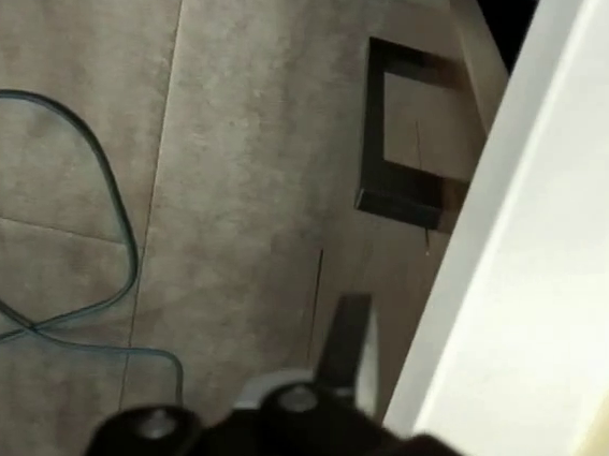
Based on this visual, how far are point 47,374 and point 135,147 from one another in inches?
17.80

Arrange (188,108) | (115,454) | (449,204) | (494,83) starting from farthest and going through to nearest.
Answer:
(188,108)
(494,83)
(449,204)
(115,454)

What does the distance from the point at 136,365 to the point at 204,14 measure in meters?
0.596

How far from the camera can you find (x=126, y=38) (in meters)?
1.080

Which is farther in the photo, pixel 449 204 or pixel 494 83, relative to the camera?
pixel 494 83

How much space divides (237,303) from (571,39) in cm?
112.1

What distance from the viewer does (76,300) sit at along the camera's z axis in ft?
4.248

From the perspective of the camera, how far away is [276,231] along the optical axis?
1203mm

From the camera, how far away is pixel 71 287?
1282 millimetres

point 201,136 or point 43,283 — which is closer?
point 201,136

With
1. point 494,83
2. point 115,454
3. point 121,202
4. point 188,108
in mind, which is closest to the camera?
point 115,454

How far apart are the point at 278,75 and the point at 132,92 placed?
0.645 feet

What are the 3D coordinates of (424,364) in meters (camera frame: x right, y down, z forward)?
(0.036, 0.041, 0.236)

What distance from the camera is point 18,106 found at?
114.1 cm

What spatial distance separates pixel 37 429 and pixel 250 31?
80.5 cm

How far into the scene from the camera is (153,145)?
1.154m

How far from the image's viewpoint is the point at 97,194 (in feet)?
3.935

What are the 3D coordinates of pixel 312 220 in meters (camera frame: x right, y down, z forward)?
(0.013, -0.011, 1.187)

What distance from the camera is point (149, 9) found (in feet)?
3.472

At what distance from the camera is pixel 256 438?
11.4cm

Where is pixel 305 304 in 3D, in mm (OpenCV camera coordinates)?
(4, 121, 1258)

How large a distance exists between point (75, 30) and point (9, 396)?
2.141ft

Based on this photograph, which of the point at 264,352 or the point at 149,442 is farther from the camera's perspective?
the point at 264,352
